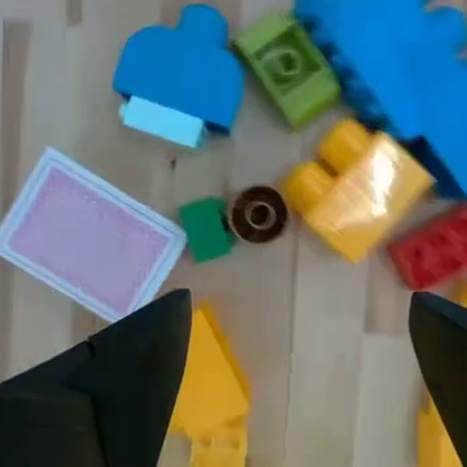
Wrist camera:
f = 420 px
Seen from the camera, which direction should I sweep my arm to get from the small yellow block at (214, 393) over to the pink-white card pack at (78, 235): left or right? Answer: left
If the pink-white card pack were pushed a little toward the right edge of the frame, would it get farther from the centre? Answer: no
